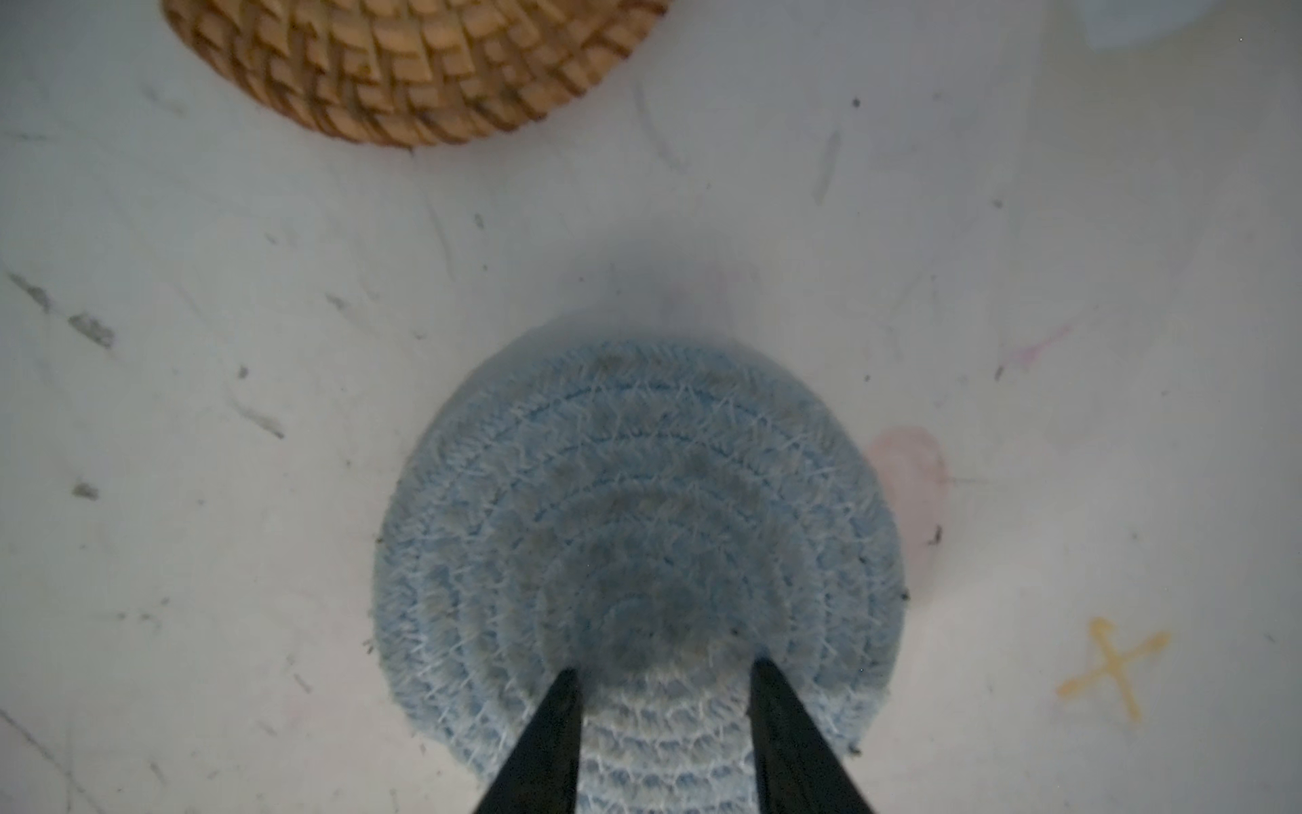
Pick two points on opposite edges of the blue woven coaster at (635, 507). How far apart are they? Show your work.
True span ≈ 11.4 cm
Edge pixels: (376, 538), (904, 616)
Apparent span = sqrt((904 - 376)^2 + (616 - 538)^2) = 534 px
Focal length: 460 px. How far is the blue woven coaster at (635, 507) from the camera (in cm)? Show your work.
Depth = focal length * true span / apparent span = 460 * 11.4 / 534 = 9.8 cm
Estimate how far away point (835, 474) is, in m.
0.092
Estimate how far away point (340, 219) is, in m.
0.090
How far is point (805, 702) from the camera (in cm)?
10.2
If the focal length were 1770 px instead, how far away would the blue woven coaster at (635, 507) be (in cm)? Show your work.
Depth = focal length * true span / apparent span = 1770 * 11.4 / 534 = 37.8 cm
